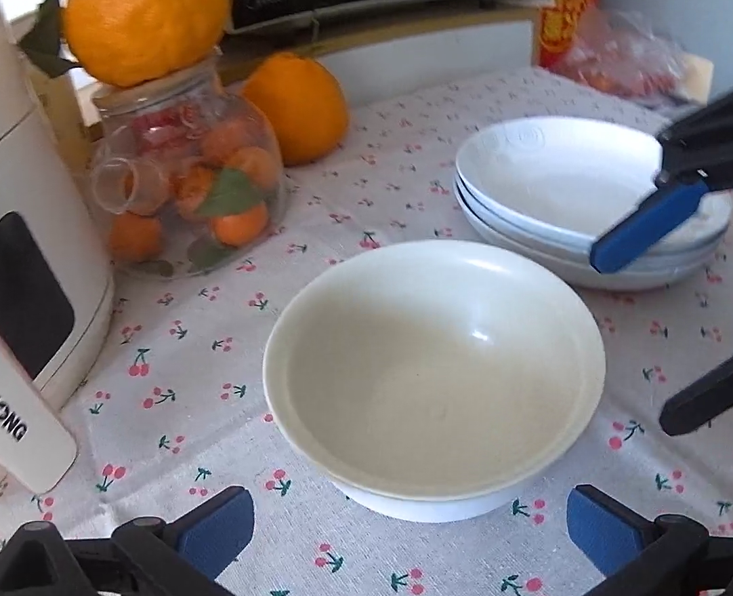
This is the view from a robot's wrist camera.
What's the z-distance of the plates seen at x=549, y=183 from the camera?
a: 0.337 m b: 0.601 m
Answer: a
Does the gap between the lens and the cherry-print cloth seen at x=197, y=387 exceed 0.45 m?
a: No b: Yes
Answer: a
Checking: how far is the spot at x=614, y=588 from my camera right now?
a: 0.023 m b: 0.037 m c: 0.060 m d: 0.098 m
Answer: c
How far into the scene is the bowl seen at x=433, y=367, counting from the camera?
a: 0.208 m b: 0.422 m c: 0.856 m
Answer: a
Work out which of the spot at x=381, y=487 and the spot at x=76, y=270 is closer to the camera.
a: the spot at x=76, y=270 b: the spot at x=381, y=487
Answer: b
